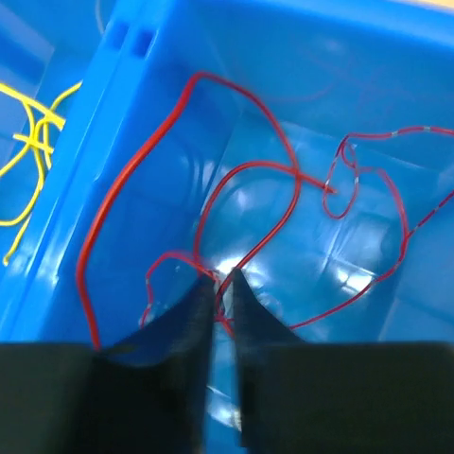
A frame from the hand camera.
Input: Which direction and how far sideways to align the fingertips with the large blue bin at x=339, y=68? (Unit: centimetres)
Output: right: 4.7
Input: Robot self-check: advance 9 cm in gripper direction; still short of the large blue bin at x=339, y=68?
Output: No
